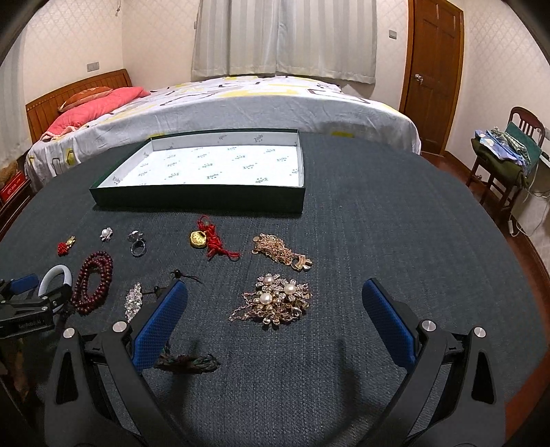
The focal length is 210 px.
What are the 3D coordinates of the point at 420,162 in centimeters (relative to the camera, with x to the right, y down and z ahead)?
(34.2, -13.9, 40.0)

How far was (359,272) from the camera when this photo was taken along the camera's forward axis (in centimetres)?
18.2

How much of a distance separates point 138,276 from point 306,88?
37.81 inches

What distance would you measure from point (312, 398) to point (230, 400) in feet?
0.177

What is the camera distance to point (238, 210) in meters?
0.246

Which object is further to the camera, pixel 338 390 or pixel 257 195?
pixel 257 195

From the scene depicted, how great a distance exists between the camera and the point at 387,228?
8.99 inches

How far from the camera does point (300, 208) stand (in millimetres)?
238

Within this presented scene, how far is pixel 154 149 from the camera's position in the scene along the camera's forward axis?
0.405m

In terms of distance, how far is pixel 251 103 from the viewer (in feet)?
1.734

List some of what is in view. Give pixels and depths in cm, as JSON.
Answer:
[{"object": "dark tassel", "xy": [189, 361], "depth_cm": 11.7}]

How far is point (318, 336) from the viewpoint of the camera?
139 millimetres

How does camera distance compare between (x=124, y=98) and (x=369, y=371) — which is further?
(x=124, y=98)

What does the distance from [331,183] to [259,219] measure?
0.130 meters

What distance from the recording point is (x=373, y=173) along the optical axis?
33.6cm

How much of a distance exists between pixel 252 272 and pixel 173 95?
1.092 meters

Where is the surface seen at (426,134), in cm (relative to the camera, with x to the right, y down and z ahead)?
(169.6, -97.4, 178.2)

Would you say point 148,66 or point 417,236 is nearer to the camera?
point 417,236
